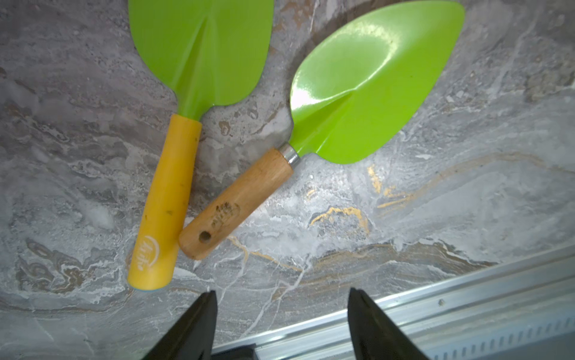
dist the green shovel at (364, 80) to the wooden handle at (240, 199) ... 3.9 in
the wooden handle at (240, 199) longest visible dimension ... 3.1 in
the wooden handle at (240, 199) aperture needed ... 0.8 in
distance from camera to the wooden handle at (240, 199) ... 4.6 in
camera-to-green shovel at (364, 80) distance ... 4.7 in
